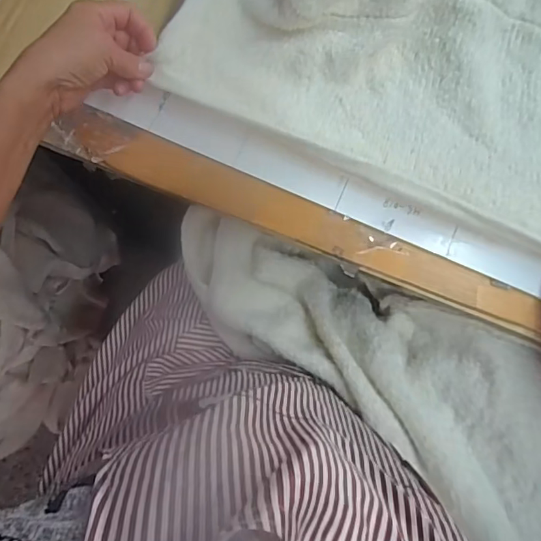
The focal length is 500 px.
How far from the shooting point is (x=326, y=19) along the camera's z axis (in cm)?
42.4

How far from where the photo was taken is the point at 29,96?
0.327 meters

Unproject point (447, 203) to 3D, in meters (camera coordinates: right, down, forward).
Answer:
(0.142, -0.059, 0.418)

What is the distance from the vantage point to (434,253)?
43.8 cm

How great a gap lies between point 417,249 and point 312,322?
134 mm

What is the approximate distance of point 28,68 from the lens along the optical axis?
12.67 inches

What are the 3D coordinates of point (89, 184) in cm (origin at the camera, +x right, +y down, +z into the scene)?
(-38.1, -18.4, 98.9)

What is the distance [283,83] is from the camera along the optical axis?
1.428 feet

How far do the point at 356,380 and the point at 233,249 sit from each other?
168mm

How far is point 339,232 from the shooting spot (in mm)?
441

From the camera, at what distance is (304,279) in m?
0.537

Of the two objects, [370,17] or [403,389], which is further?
[403,389]

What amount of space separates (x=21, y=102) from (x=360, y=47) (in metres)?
0.291

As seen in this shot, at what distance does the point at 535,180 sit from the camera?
44.0 centimetres

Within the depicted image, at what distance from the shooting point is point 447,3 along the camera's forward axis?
435 mm

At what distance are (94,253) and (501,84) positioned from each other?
844mm

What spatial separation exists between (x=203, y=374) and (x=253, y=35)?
315 millimetres

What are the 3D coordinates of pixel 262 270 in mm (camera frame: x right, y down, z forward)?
(-11, -4, 530)

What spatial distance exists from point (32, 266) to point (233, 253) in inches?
22.44
